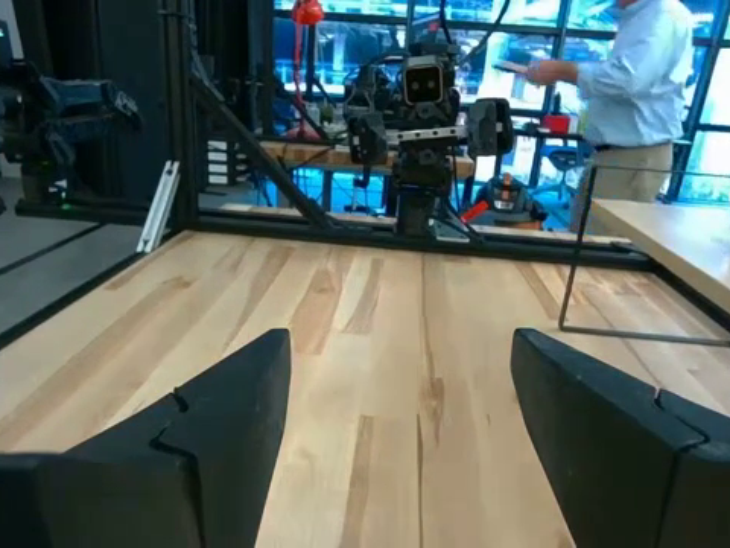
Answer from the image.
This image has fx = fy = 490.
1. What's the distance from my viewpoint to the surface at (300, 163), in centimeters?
Looks like 174.2 centimeters.
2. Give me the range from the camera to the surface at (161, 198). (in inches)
I'd estimate 27.9 inches.
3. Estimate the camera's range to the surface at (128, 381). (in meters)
Maybe 0.397 meters.
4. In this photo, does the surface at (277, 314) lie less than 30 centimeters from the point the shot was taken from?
No.
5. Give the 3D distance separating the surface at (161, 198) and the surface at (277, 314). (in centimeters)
approx 30.9 centimeters
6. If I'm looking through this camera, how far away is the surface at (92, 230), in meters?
The camera is 0.785 meters from the surface at (92, 230).
